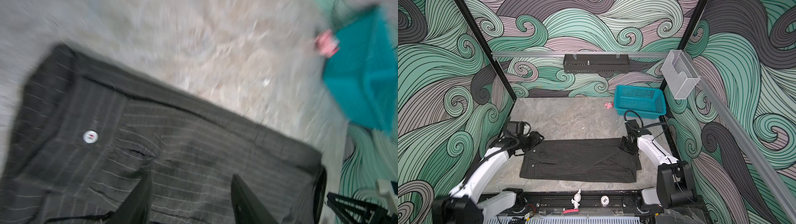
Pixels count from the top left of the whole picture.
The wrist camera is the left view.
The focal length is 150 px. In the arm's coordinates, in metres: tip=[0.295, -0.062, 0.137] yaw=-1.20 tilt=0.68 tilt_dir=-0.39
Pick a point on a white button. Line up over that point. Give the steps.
White button: at (89, 136)
Where the gripper would land: (145, 135)
Gap right in the image ≈ -0.063 m
Gap up in the image ≈ 0.007 m
Image right, in the arm's axes = (cos(yaw), sin(yaw)) = (cos(-1.20), sin(-1.20)) = (0.362, -0.932)
Image up, in the arm's axes = (-sin(yaw), cos(yaw)) = (0.932, 0.362)
Move = gap right × image right + gap up × image up = -0.063 × (0.362, -0.932) + 0.007 × (0.932, 0.362) = (-0.016, 0.061) m
Goal = tip + move = (0.295, -0.062) + (-0.016, 0.061) = (0.279, -0.001) m
Distance to move = √((-0.016)² + 0.061²) = 0.063 m
Lined up already (within 0.02 m)? 0.063 ≥ 0.02, so no
